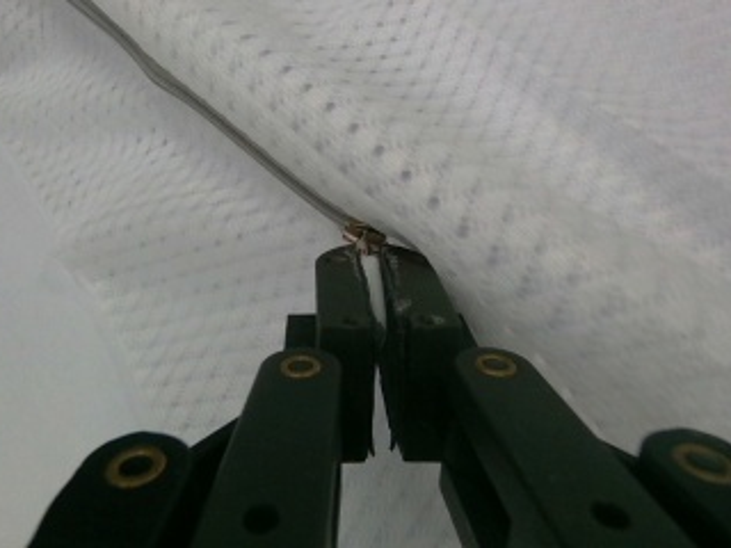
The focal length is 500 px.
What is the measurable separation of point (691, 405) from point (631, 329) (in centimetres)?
1.7

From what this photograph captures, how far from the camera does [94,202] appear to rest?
0.166 m

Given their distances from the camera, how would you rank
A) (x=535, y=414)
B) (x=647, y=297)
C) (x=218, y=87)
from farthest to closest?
(x=218, y=87) > (x=647, y=297) > (x=535, y=414)

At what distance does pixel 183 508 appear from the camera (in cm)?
5.2

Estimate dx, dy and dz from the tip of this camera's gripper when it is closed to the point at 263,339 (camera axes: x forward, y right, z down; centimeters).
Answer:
(1.7, -3.0, 1.1)

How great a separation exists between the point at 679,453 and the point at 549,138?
100 millimetres

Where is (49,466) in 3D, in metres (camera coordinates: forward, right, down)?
(0.142, -0.094, 0.057)

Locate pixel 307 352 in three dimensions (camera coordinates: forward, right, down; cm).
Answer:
(7.2, -0.9, 1.1)

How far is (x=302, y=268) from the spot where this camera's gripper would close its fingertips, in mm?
28

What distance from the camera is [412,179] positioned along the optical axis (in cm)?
9.6

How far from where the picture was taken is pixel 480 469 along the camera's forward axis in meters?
0.068

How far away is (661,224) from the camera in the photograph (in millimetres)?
123

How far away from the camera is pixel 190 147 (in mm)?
164

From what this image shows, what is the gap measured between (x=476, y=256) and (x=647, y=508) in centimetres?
5.3

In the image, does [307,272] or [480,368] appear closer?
[480,368]

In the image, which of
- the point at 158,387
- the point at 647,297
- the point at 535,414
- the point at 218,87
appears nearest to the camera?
the point at 535,414

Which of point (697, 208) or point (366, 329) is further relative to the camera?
point (697, 208)

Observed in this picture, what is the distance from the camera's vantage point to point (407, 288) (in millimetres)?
86

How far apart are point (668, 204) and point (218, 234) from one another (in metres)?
0.120

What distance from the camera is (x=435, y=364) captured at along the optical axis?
76 mm

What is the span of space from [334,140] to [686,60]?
0.333 ft

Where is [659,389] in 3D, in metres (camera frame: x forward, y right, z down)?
(0.090, 0.051, 0.020)

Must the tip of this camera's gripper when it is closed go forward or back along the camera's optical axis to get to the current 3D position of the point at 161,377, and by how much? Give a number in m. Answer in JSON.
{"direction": "forward", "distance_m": 0.029}

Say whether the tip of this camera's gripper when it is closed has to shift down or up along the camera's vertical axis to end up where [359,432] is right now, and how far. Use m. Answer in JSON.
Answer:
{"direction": "down", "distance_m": 0.018}

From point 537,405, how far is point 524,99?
108 millimetres

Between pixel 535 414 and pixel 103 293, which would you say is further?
pixel 103 293

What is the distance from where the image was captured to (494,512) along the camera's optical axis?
6.4 cm
